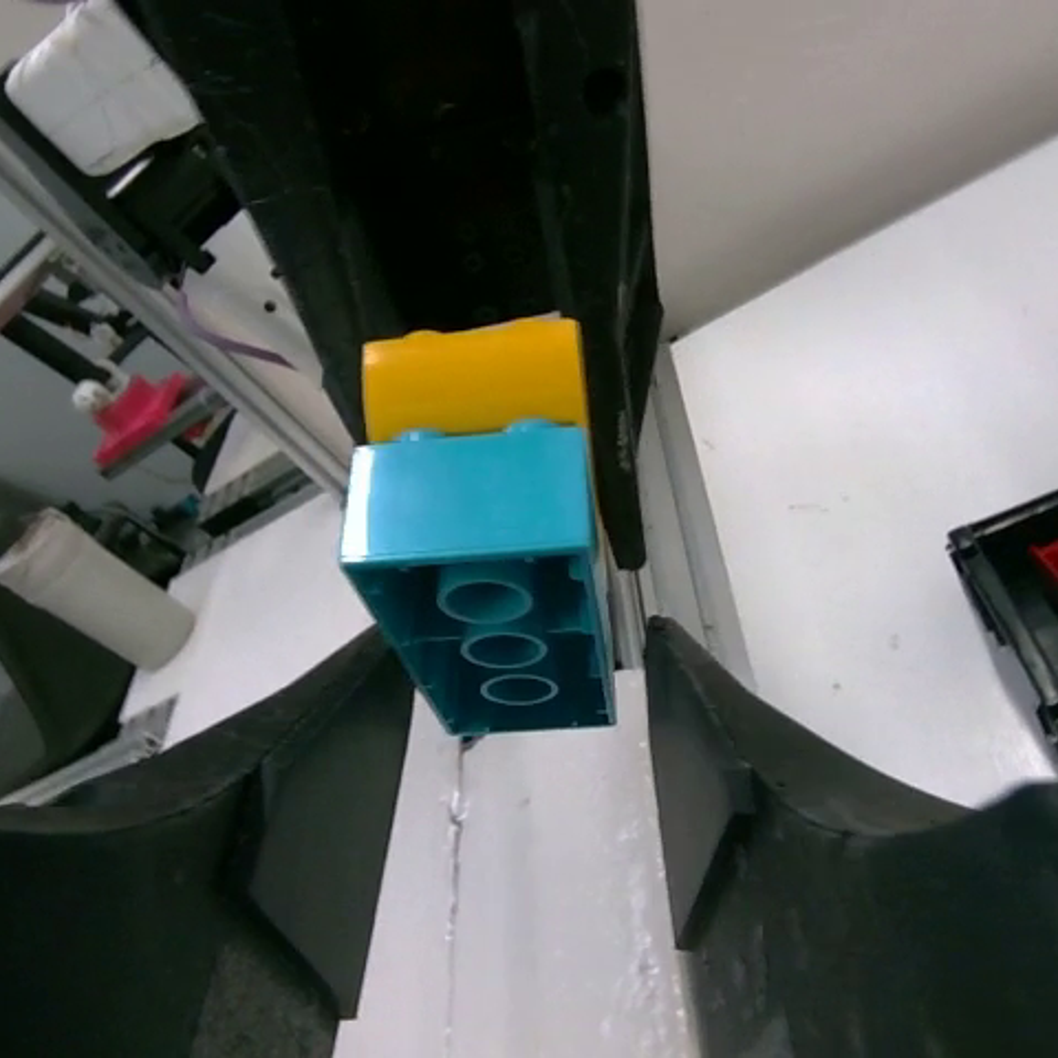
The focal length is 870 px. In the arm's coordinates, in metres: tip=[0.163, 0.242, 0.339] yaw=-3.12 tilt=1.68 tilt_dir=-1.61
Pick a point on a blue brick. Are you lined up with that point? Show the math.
Blue brick: at (470, 530)
Spot straight below the gripper: (527, 633)
Offset right in the image ≈ 0.017 m, ignoring height (the point only appears left of the landing spot because of the viewpoint)
Offset up in the image ≈ -0.018 m, ignoring height (the point only appears above the landing spot because of the viewpoint)
Image right, in the arm's axes = (cos(yaw), sin(yaw)) = (cos(-3.12), sin(-3.12)) = (-1.000, -0.022)
Image up, in the arm's axes = (-sin(yaw), cos(yaw)) = (0.022, -1.000)
Move = offset right × image right + offset up × image up = 0.017 × (-1.000, -0.022) + (-0.018) × (0.022, -1.000) = (-0.017, 0.018) m
Goal = tip + move = (0.163, 0.242) + (-0.017, 0.018) = (0.146, 0.260) m
Distance to move = √((-0.017)² + 0.018²) = 0.025 m
Lined up (within 0.02 m)? 0.025 ≥ 0.02, so no
